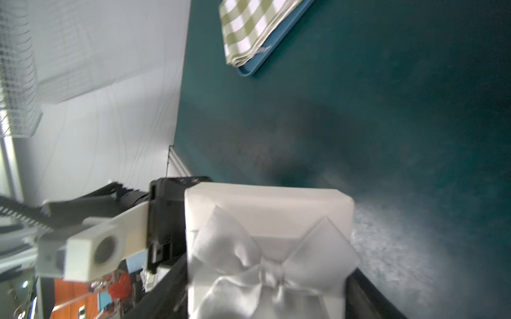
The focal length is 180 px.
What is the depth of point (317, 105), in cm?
25.7
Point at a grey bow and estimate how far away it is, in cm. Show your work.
Pixel: (311, 274)
Edge pixels: (202, 263), (357, 265)
Size in pixels = √((357 − 202)² + (265 − 263)²) = 155 px
Physical size ≈ 6.0 cm
Distance from the camera = focal length × physical size / size in pixels = 180 × 6.0 / 155 = 7.0 cm
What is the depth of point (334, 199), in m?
0.07
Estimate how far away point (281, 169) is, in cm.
30.5
